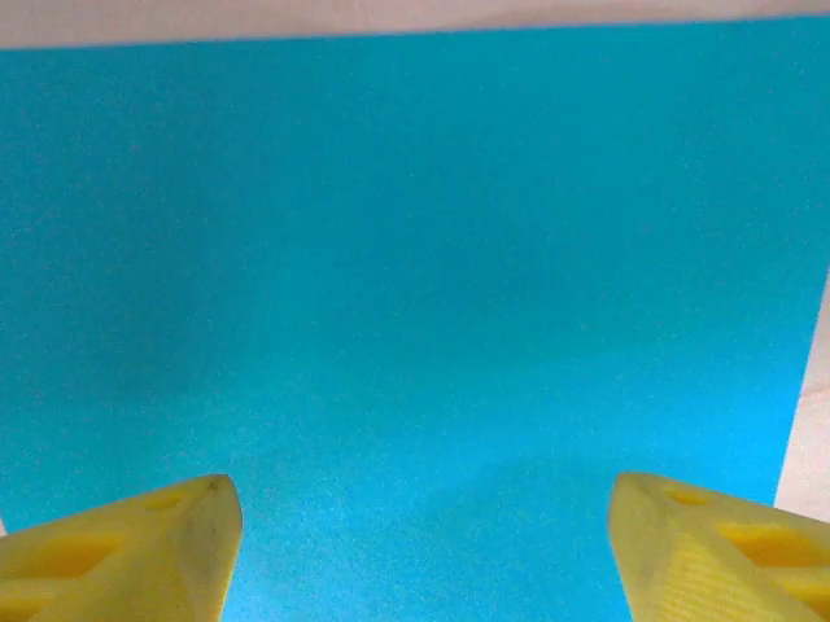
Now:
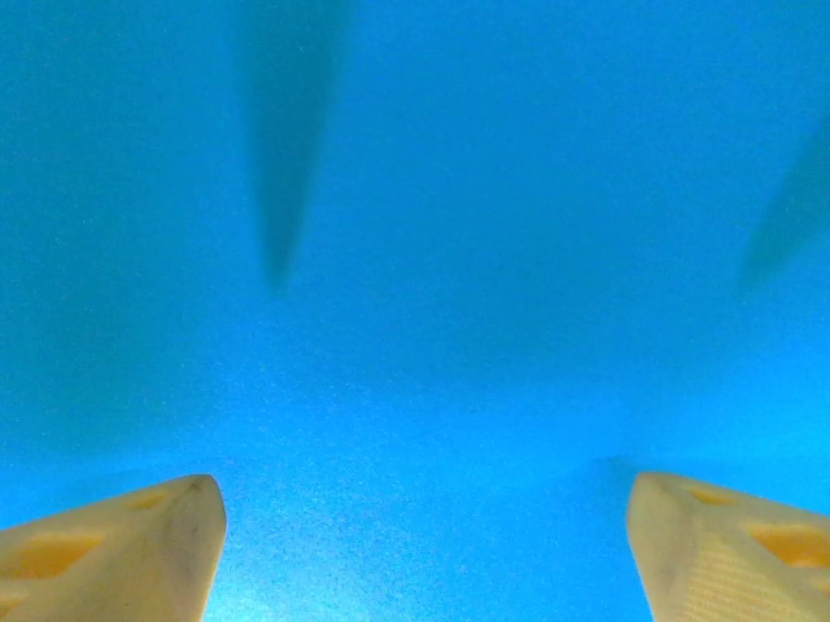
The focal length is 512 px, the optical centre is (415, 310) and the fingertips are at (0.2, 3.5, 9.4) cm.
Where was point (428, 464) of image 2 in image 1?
[429, 460]
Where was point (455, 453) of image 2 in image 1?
[452, 450]
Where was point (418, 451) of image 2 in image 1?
[420, 448]
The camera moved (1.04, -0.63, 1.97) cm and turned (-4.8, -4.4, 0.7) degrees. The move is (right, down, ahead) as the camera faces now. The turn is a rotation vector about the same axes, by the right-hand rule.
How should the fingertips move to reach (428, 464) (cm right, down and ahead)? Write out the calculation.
Same point in image 1: (429, 460)
Lens distortion: small
With the camera's turn undone = (429, 460) rotated by (4.8, 4.4, -0.7) degrees = (469, 415)
Parallax in y = 415 - 464 = -49 px
Pixels from centre = 415 - 310 = 105 px
Depth = (focal length · move down - pixels from centre · move ahead) / parallax = (512 · (-0.63) - 105 · 1.97) / (-49) = (-322.56 - 206.85) / (-49) = -529.41 / (-49) = 10.8 cm
Right of the camera = (x - centre x) · depth / focal length = (428 - 415) · 10.8 / 512 = 0.3 cm
Down from the camera = (y - centre y) · depth / focal length = (464 - 310) · 10.8 / 512 = 3.2 cm
Offset = (right, down, depth) - fingertips = (0.3, 3.2, 10.8) - (0.2, 3.5, 9.4) = (0.1, -0.3, 1.4) cm
If I closed now, would that point be between the fingertips? maybe
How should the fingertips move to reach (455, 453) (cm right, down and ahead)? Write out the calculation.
Same point in image 1: (452, 450)
Lens distortion: small
With the camera's turn undone = (452, 450) rotated by (4.8, 4.4, -0.7) degrees = (492, 405)
Parallax in y = 405 - 453 = -48 px
Pixels from centre = 405 - 310 = 95 px
Depth = (focal length · move down - pixels from centre · move ahead) / parallax = (512 · (-0.63) - 95 · 1.97) / (-48) = (-322.56 - 187.15) / (-48) = -509.71 / (-48) = 10.6 cm
Right of the camera = (x - centre x) · depth / focal length = (455 - 415) · 10.6 / 512 = 0.8 cm
Down from the camera = (y - centre y) · depth / focal length = (453 - 310) · 10.6 / 512 = 3.0 cm
Offset = (right, down, depth) - fingertips = (0.8, 3.0, 10.6) - (0.2, 3.5, 9.4) = (0.6, -0.5, 1.2) cm
If I closed now, would that point be between the fingertips? maybe
